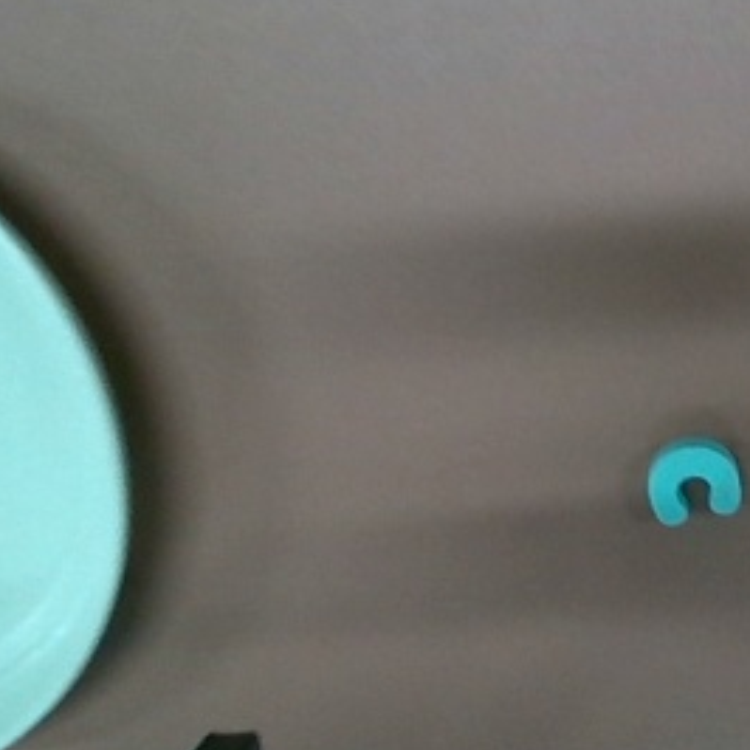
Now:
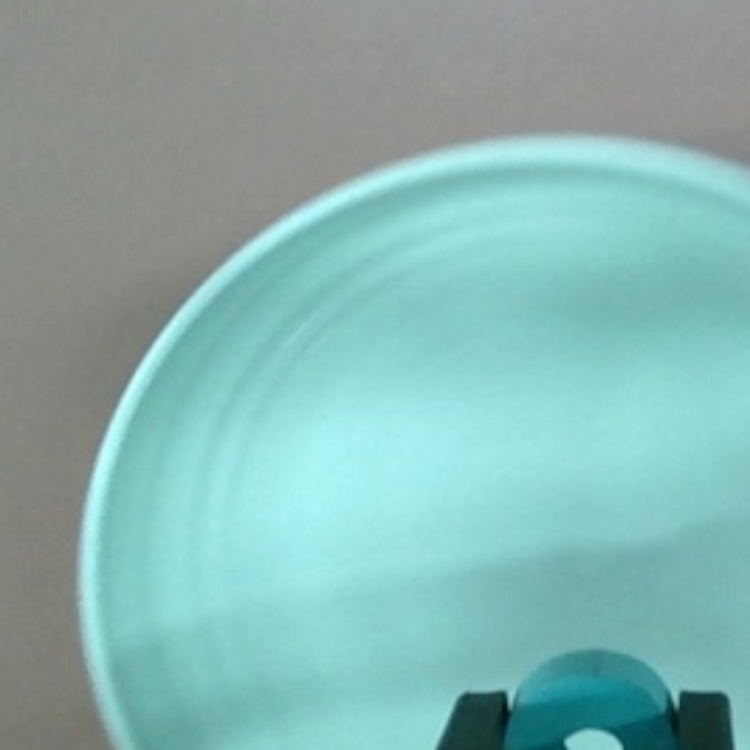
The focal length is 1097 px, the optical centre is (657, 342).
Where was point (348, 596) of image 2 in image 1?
out of view
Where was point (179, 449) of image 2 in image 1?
out of view
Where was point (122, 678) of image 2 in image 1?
out of view
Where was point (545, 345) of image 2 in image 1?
out of view
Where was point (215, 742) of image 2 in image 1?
out of view
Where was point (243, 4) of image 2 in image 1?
out of view
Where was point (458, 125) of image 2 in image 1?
out of view
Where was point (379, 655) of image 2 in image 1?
out of view
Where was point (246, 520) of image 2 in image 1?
out of view
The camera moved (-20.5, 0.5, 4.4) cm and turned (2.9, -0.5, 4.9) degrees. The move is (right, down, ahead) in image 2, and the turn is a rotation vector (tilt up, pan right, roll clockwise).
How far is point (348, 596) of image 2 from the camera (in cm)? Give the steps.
Same point in image 1: out of view, so can't triangulate
Depth by eye ≈ 24.6 cm
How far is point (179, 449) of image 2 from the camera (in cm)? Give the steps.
Same point in image 1: out of view, so can't triangulate
Depth by eye ≈ 22.8 cm
